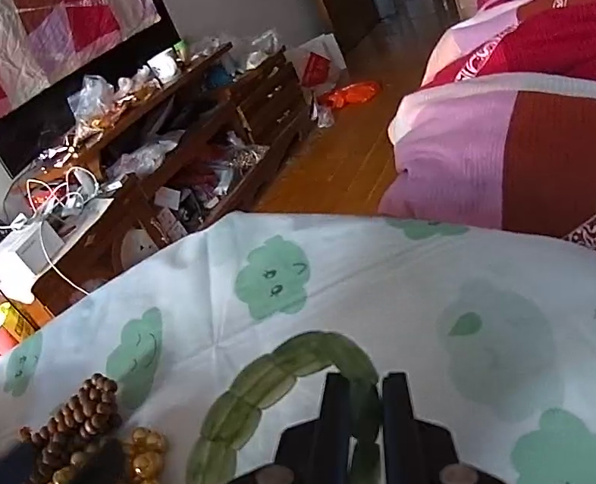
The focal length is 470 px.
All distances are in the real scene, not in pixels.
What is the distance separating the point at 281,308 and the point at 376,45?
117.56 inches

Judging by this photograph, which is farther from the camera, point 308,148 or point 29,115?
point 308,148

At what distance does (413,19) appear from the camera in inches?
125.00

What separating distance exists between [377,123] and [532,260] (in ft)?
5.654

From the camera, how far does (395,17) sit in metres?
3.397

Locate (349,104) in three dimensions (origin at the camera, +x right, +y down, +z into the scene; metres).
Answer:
(0.230, -0.643, 2.093)

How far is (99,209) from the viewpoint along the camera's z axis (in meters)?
1.111

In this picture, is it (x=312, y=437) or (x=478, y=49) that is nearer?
(x=312, y=437)

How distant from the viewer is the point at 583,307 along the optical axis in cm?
14.8

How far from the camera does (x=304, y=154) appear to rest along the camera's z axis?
5.989ft

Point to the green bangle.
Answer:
(252, 404)

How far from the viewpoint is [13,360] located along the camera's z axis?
298 millimetres

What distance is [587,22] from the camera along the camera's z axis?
45.3 cm

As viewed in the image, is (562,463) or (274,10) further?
(274,10)

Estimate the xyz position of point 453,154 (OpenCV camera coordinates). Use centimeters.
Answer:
(12.8, -7.4, 36.9)

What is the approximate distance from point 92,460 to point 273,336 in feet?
0.332

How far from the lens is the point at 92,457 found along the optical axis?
157 millimetres

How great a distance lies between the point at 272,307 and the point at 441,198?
0.206 meters
